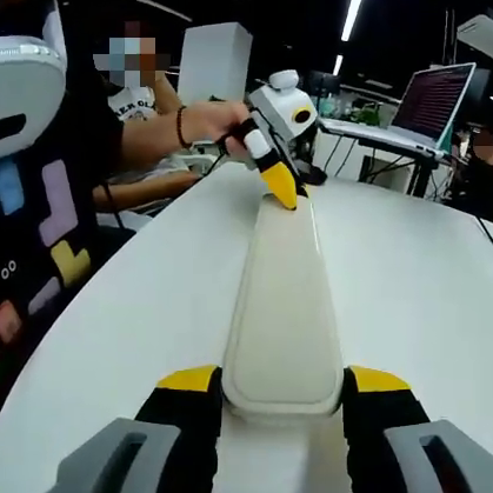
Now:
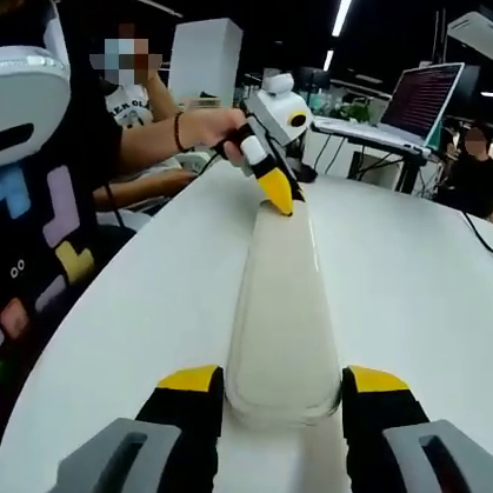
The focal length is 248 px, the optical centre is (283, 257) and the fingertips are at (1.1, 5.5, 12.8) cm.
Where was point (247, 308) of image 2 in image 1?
[245, 306]
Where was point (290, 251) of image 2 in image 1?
[292, 246]
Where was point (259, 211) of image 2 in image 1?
[261, 204]
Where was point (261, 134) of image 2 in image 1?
[265, 129]
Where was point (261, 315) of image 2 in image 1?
[259, 313]
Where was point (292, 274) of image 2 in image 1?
[293, 271]
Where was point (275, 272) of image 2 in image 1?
[276, 268]
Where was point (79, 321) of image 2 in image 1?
[70, 324]
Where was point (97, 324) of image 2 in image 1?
[88, 327]
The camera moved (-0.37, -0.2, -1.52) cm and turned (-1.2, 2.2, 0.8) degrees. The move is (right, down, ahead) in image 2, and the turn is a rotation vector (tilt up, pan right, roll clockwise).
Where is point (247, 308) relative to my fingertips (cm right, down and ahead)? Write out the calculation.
In image 1: (245, 306)
Lens distortion: small
Without the rotation = (245, 306) rotated by (1.2, -2.2, -0.8) degrees = (236, 302)
Shift in x = 236 - 247 = -11 px
Pixels from centre = 236 - 283 = -47 px
Depth = (focal length × move right - pixels from centre × move ahead) / shift = (248 × (-0.37) - (-47) × (-1.52)) / (-11) = (-91.76 - 71.44) / (-11) = -163.2 / (-11) = 14.8 cm
Right of the camera = (x - centre x) × depth / focal length = (247 - 283) × 14.8 / 248 = -2.1 cm
Down from the camera = (y - centre y) × depth / focal length = (308 - 257) × 14.8 / 248 = 3.0 cm
From the fingertips = (right, down, depth) - fingertips = (-2.1, 3.0, 14.8) - (1.1, 5.5, 12.8) = (-3.2, -2.5, 2.0) cm
Between the fingers? no
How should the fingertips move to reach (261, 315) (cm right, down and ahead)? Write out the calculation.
In image 1: (259, 313)
Lens distortion: small
Without the rotation = (259, 313) rotated by (1.2, -2.2, -0.8) degrees = (250, 308)
Shift in x = 250 - 261 = -11 px
Pixels from centre = 250 - 283 = -33 px
Depth = (focal length × move right - pixels from centre × move ahead) / shift = (248 × (-0.37) - (-33) × (-1.52)) / (-11) = (-91.76 - 50.16) / (-11) = -141.92 / (-11) = 12.9 cm
Right of the camera = (x - centre x) × depth / focal length = (261 - 283) × 12.9 / 248 = -1.1 cm
Down from the camera = (y - centre y) × depth / focal length = (315 - 257) × 12.9 / 248 = 3.0 cm
From the fingertips = (right, down, depth) - fingertips = (-1.1, 3.0, 12.9) - (1.1, 5.5, 12.8) = (-2.2, -2.5, 0.1) cm
Between the fingers? no
